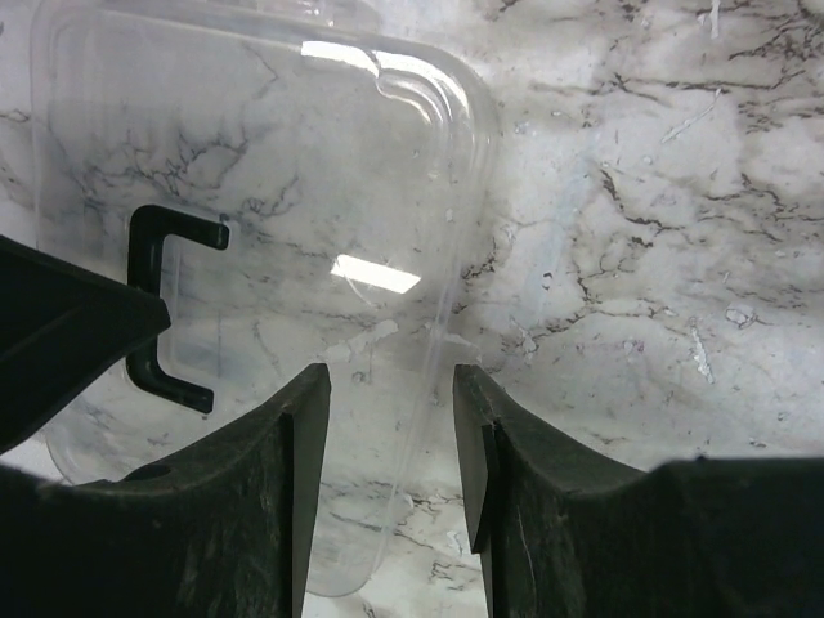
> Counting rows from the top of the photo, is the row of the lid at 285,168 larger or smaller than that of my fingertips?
smaller
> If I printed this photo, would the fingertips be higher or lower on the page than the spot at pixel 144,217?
lower
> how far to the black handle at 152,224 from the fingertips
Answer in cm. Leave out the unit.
11.0
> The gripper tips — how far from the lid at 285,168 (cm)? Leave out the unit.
9.1
